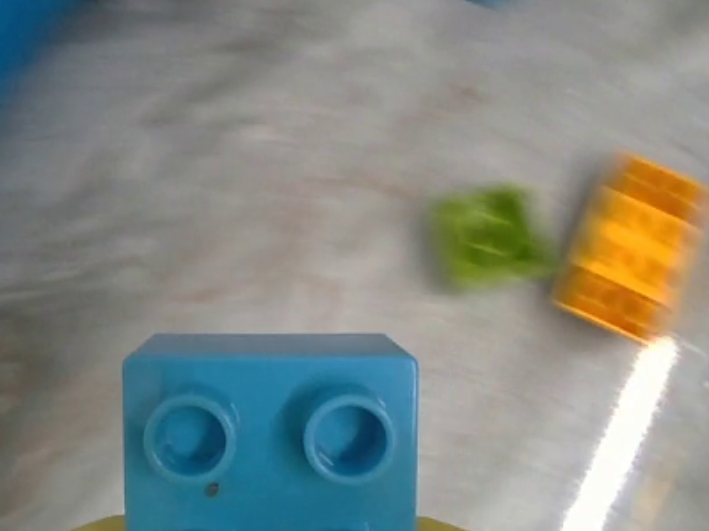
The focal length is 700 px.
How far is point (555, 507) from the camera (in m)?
0.237
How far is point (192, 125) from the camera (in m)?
0.273
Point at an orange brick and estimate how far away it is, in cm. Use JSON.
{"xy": [633, 245], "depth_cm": 23.8}
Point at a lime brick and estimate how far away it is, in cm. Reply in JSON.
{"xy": [491, 237], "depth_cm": 24.0}
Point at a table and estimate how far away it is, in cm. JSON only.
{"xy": [269, 135], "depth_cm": 27.1}
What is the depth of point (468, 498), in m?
0.238
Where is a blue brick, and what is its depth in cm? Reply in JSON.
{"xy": [269, 528], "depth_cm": 7.3}
